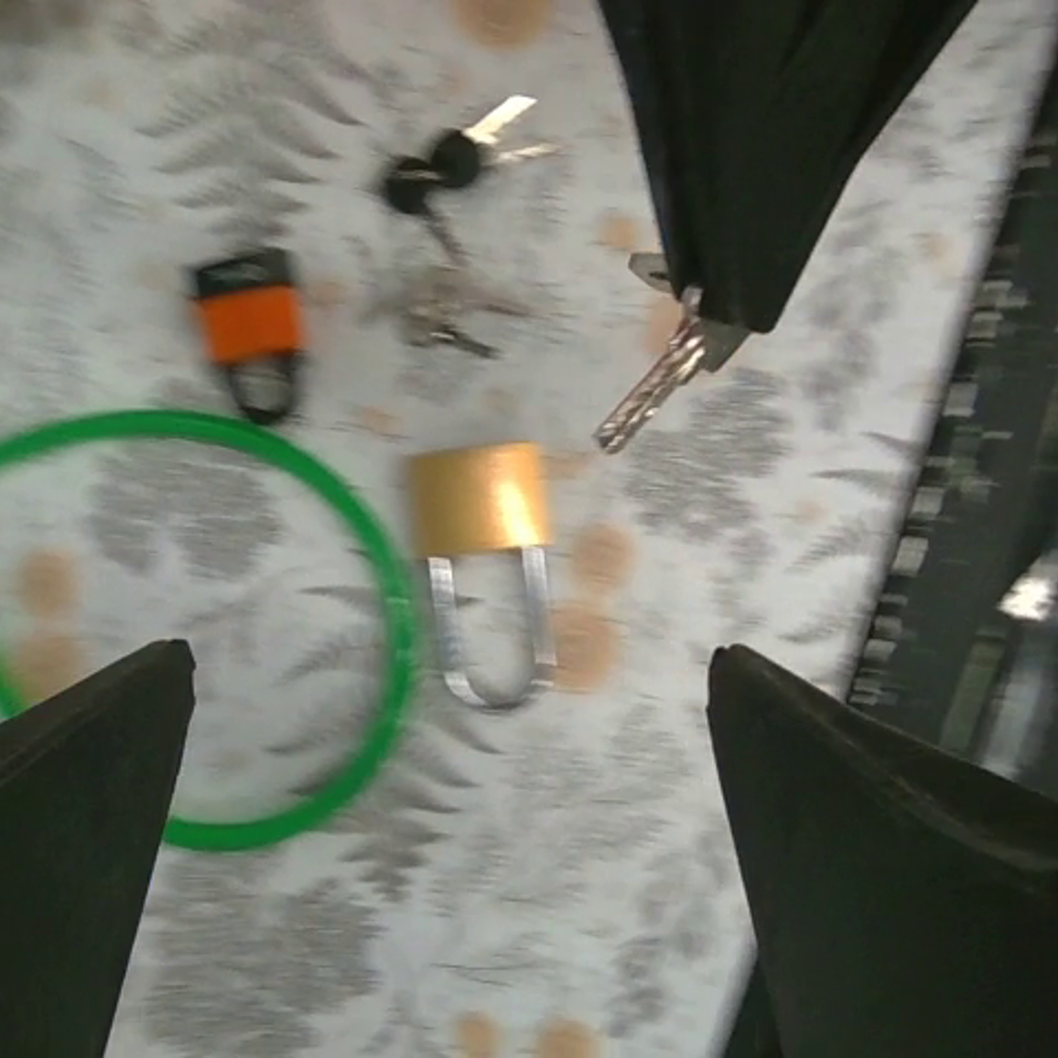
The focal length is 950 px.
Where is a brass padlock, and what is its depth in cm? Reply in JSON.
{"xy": [474, 486], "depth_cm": 40.1}
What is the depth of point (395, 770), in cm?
41.6
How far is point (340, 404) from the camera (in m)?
0.423
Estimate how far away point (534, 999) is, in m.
0.410
